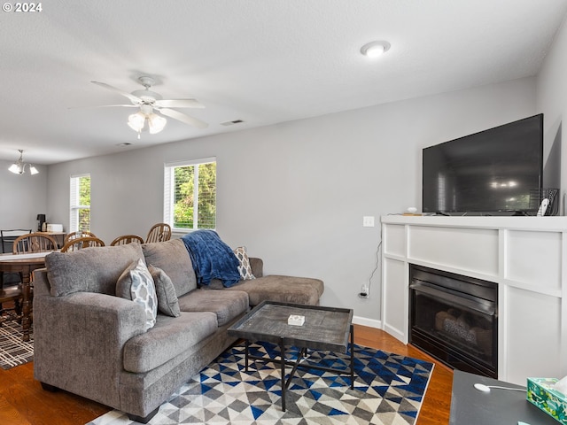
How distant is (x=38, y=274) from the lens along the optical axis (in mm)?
1937

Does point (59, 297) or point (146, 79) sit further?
point (146, 79)

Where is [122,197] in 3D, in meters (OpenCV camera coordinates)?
(-3.06, -0.30, 5.62)

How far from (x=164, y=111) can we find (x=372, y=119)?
215 centimetres

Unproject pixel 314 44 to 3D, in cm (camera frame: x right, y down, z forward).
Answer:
(21, -118, 207)

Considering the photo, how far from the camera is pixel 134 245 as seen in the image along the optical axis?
255 cm

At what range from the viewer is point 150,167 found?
5250 millimetres

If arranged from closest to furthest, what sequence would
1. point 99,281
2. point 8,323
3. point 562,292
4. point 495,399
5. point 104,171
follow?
point 495,399 → point 562,292 → point 99,281 → point 8,323 → point 104,171

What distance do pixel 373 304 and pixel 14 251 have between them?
420cm

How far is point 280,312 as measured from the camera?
2.41 m

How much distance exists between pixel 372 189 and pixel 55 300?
293 centimetres

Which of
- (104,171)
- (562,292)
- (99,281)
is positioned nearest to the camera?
(562,292)

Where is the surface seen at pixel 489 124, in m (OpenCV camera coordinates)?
(1.88, -0.80, 2.70)

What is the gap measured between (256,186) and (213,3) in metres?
2.56

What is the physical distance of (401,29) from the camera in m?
1.90

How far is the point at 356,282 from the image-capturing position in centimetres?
337

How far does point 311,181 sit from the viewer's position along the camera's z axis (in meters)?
3.65

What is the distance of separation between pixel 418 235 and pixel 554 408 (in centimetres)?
166

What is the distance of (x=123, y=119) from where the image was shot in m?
3.78

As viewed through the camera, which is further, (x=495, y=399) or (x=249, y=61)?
(x=249, y=61)

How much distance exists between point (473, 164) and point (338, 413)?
2.09 metres

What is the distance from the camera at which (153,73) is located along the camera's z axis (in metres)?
2.48

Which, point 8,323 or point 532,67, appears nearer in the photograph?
point 532,67
